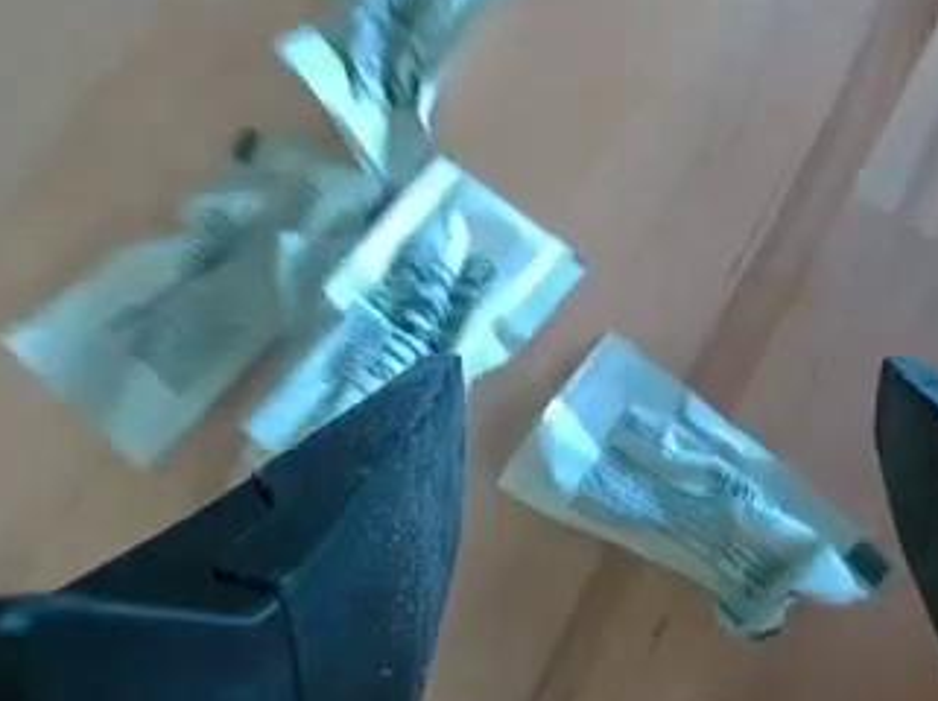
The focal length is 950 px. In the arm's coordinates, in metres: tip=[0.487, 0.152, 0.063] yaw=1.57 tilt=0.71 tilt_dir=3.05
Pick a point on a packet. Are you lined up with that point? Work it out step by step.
Packet: pixel (632, 465)
Going straight down, the gripper lands at: (625, 453)
Offset right in the picture ~ 0.001 m
Offset up in the picture ~ -0.002 m
Picture right, in the arm's axes = (cos(yaw), sin(yaw)) = (cos(1.57), sin(1.57)) = (0.001, 1.000)
Picture up, in the arm's axes = (-sin(yaw), cos(yaw)) = (-1.000, 0.001)
Move = offset right * picture right + offset up * picture up = 0.001 * (0.001, 1.000) + (-0.002) * (-1.000, 0.001) = (0.002, 0.001) m
Target = tip + move = (0.487, 0.152) + (0.002, 0.001) = (0.489, 0.153) m
Distance to move = sqrt(0.002**2 + 0.001**2) = 0.002 m
Lined up (within 0.02 m)? 0.002 < 0.02, so yes
